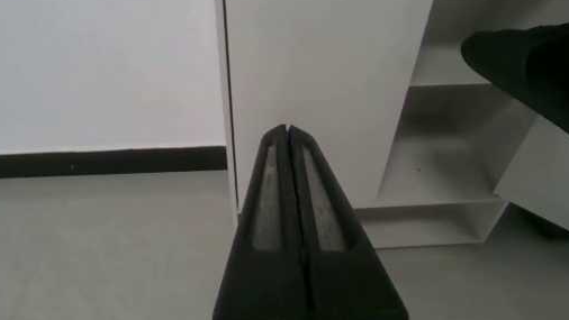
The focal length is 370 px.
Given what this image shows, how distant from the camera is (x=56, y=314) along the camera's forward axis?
1.647ft

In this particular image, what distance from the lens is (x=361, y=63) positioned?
15.28 inches

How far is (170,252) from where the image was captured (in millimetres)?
584

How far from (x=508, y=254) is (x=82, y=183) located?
2.517ft

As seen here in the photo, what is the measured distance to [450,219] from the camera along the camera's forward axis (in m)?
0.66

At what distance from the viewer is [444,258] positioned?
2.056ft

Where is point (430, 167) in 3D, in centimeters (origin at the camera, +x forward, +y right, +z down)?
(57.6, 22.1, 1.2)

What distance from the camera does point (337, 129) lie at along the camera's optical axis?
1.444 feet

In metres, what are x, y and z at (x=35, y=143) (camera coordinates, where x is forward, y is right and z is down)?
(0.625, -0.452, -0.031)

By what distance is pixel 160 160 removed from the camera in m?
0.67

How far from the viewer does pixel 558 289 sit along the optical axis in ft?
1.98

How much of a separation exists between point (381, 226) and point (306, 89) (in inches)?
13.43

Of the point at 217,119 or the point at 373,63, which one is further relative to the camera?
the point at 217,119

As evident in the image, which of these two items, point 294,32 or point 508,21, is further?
point 508,21

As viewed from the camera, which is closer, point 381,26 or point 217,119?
point 381,26

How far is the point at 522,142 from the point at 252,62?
0.37 meters

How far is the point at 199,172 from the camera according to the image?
69.9 cm

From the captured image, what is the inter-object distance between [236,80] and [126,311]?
0.38 m

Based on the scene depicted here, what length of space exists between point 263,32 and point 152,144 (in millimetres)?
390

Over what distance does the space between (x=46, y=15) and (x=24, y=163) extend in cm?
28.7

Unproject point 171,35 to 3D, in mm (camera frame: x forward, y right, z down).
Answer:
(548, -176, -193)
